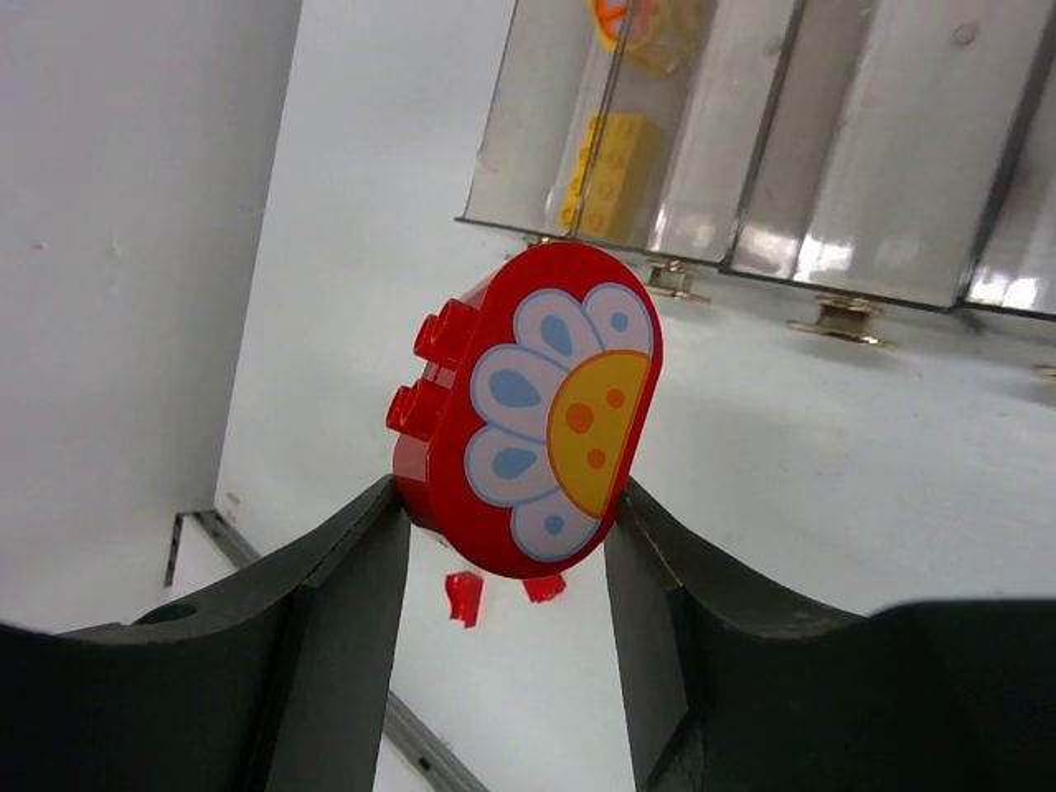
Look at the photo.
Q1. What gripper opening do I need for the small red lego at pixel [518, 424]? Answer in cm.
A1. 4.4 cm.

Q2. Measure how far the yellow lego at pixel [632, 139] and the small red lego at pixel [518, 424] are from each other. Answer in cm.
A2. 25.5 cm.

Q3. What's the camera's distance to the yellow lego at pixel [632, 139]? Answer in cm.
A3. 32.7 cm.

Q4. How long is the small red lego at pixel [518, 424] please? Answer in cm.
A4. 6.1 cm.

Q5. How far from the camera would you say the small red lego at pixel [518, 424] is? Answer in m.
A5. 0.118 m.

